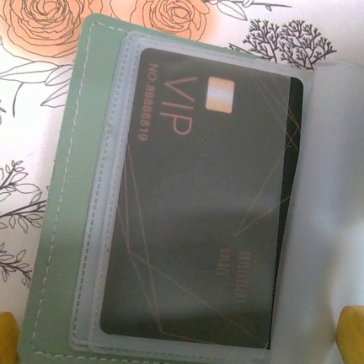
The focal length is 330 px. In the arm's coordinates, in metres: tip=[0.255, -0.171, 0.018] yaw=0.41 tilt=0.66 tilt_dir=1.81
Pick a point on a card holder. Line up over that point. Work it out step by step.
Card holder: at (58, 253)
Going straight down, the gripper lands at: (176, 322)
Error right in the picture ≈ -0.034 m
Error up in the picture ≈ 0.020 m
Picture right, in the arm's axes = (cos(yaw), sin(yaw)) = (cos(0.41), sin(0.41)) = (0.917, 0.399)
Picture up, in the arm's axes = (-sin(yaw), cos(yaw)) = (-0.399, 0.917)
Move = error right × picture right + error up × picture up = -0.034 × (0.917, 0.399) + 0.020 × (-0.399, 0.917) = (-0.039, 0.005) m
Target = tip + move = (0.255, -0.171) + (-0.039, 0.005) = (0.216, -0.166) m
Length of the move = √((-0.039)² + 0.005²) = 0.039 m
Already lined up (within 0.02 m)? 0.039 ≥ 0.02, so no
